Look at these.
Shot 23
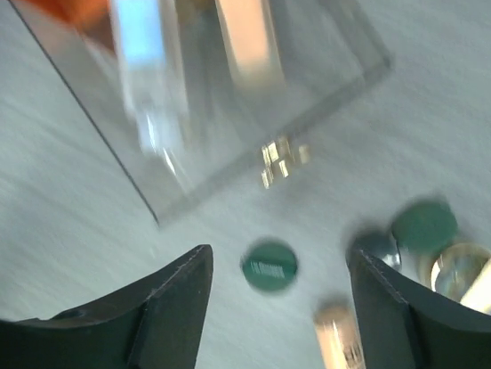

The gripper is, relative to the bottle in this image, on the right.
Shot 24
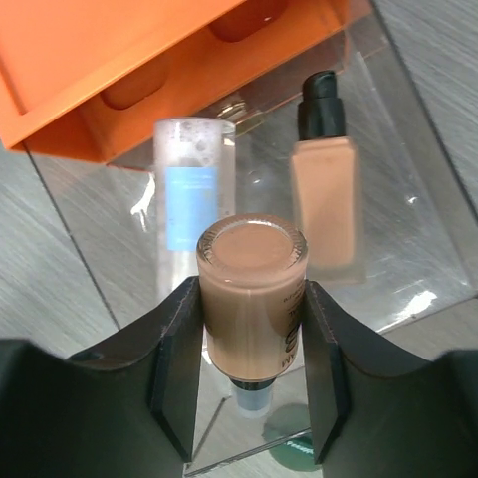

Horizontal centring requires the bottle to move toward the left.
